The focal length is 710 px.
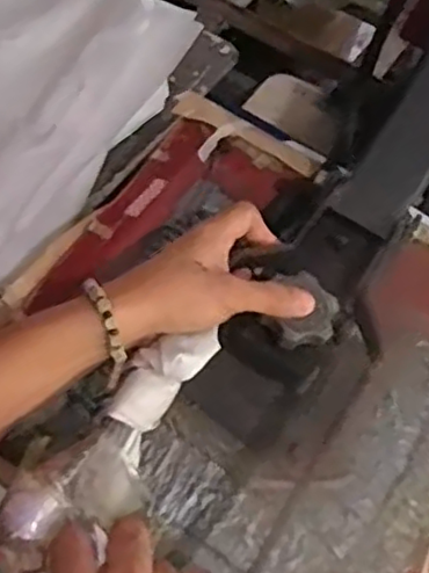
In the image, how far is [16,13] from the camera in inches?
32.29

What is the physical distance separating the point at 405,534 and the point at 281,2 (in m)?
0.841

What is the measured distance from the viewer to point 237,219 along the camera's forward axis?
51.4 centimetres

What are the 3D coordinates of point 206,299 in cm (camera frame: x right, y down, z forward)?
(-0.6, 0.7, 46.7)

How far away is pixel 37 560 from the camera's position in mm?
411

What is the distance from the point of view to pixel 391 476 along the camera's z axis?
1.848ft

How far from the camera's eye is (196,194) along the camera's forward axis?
2.085 feet

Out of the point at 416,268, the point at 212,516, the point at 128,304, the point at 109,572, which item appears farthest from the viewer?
the point at 416,268

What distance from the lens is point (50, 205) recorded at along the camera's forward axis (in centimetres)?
72.3

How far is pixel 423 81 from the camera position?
0.575 metres

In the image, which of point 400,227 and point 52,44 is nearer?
point 400,227

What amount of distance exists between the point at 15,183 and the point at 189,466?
33.1 cm

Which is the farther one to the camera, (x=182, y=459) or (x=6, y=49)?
(x=6, y=49)

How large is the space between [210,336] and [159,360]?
41mm

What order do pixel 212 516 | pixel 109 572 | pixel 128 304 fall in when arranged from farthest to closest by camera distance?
pixel 212 516 > pixel 128 304 > pixel 109 572

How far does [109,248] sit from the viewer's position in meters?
0.627

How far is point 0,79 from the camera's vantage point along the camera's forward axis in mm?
779

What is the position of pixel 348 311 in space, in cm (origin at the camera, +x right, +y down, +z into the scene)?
(9.7, 1.5, 55.8)

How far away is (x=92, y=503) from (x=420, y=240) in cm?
30.4

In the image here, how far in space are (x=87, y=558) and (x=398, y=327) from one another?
32.5 cm

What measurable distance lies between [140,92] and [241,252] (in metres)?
0.339

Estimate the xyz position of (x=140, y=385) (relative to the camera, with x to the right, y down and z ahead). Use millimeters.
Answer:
(-48, 60, 465)

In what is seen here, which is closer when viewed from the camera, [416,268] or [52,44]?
[416,268]
